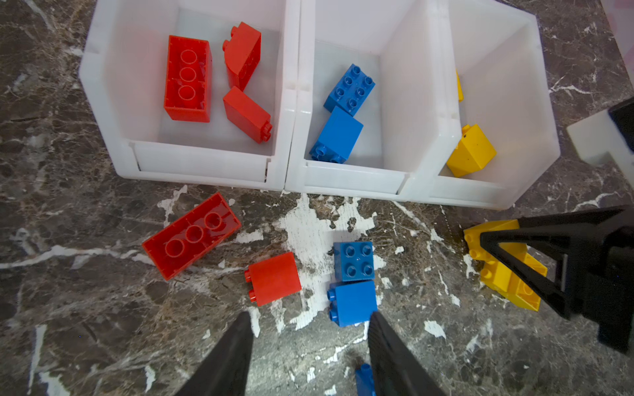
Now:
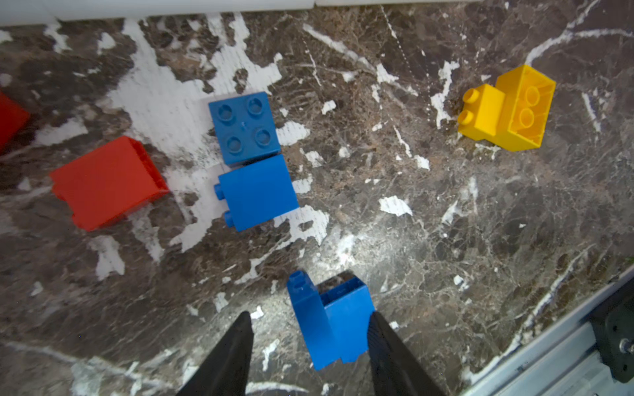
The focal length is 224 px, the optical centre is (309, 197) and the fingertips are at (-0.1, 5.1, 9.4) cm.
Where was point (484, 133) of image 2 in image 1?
[499, 288]
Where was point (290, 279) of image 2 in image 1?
[361, 369]
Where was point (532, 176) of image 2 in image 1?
[533, 328]
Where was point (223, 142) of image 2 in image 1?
[343, 266]
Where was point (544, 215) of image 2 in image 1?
[543, 362]
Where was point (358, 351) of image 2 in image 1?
out of view
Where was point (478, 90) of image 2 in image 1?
[494, 259]
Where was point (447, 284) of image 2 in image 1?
out of view
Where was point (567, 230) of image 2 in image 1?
[561, 379]
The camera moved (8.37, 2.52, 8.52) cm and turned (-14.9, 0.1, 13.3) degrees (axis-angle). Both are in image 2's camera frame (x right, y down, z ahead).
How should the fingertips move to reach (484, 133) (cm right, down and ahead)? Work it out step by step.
Same point in image 1: (499, 288)
Lens distortion: small, but non-square pixels can throw off triangulation
Estimated depth ~ 16.5 cm
Right of the camera ~ 13.0 cm
Down from the camera ~ -4.4 cm
Offset = (right, down, depth) - fingertips = (13.0, -4.4, 16.5) - (-0.1, 5.1, 9.4) = (13.1, -9.5, 7.1) cm
Would closing now pinch that exact spot? no
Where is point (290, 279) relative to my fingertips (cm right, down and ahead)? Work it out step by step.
Same point in image 1: (361, 369)
Lens distortion: small
With the camera's turn undone = (361, 369) rotated by (14.9, -0.1, -13.3) degrees = (380, 277)
Disparity in x = 380 - 290 = 90 px
Pixels from centre = 380 - 309 = 71 px
Depth = (focal length * move right - pixels from centre * move ahead) / disparity = (224 * 8.37 - 71 * 8.52) / 90 = (1874.88 - 604.92) / 90 = 1269.96 / 90 = 14.1 cm
Right of the camera ~ -1.2 cm
Down from the camera ~ 4.8 cm
Offset = (right, down, depth) - fingertips = (-1.2, 4.8, 14.1) - (-0.1, 5.1, 9.4) = (-1.1, -0.3, 4.7) cm
Would closing now pinch that exact spot? no
